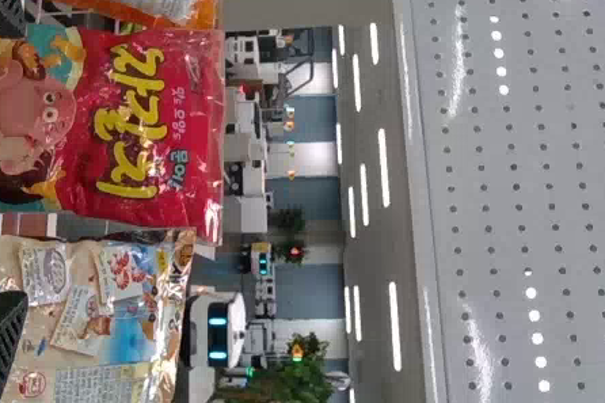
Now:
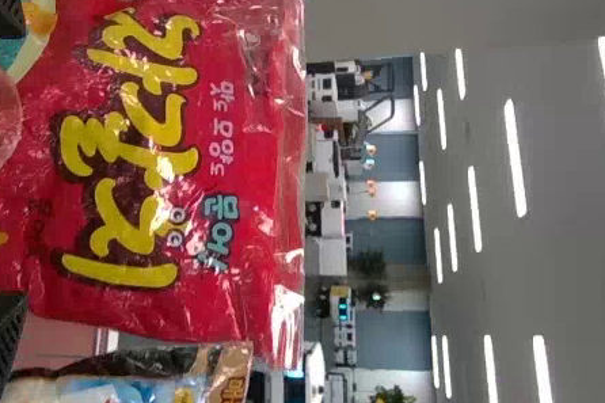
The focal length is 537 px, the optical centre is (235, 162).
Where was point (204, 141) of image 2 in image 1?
[169, 121]
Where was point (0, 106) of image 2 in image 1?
[64, 104]
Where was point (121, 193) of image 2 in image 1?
[127, 149]
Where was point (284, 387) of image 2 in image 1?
[208, 335]
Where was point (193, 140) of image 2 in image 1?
[164, 120]
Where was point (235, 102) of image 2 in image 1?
[185, 99]
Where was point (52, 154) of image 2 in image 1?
[90, 128]
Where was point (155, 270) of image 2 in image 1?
[145, 189]
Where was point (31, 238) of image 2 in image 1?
[78, 173]
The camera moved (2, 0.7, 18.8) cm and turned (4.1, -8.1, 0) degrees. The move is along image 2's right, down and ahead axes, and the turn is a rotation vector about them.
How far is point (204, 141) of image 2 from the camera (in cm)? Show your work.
In image 1: (169, 121)
Lens distortion: small
Corrected for the turn = (169, 121) rotated by (-4.1, 8.1, 0) degrees = (245, 160)
Parallax in x = 245 - 204 = 41 px
Pixels from centre = 245 - 235 = 10 px
Depth = (focal length * move right - pixels from centre * move ahead) / parallax = (537 * 2 - 10 * 18.8) / 41 = (1074 - 188) / 41 = 886 / 41 = 21.6 cm
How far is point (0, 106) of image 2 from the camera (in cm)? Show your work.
In image 1: (64, 104)
Lens distortion: small
Corrected for the turn = (64, 104) rotated by (-4.1, 8.1, 0) degrees = (145, 144)
Parallax in x = 145 - 0 = 145 px
Pixels from centre = 145 - 235 = -90 px
Depth = (focal length * move right - pixels from centre * move ahead) / parallax = (537 * 2 - (-90) * 18.8) / 145 = (1074 - (-1692)) / 145 = 2766 / 145 = 19.1 cm
